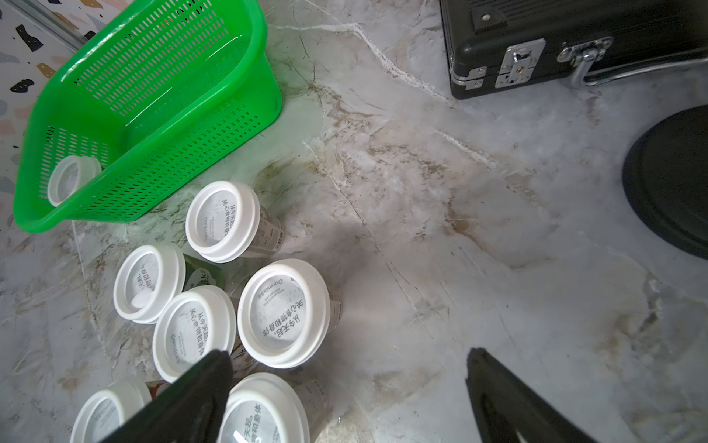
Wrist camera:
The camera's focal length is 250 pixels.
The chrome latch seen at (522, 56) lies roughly 25.3 cm from the fingertips.
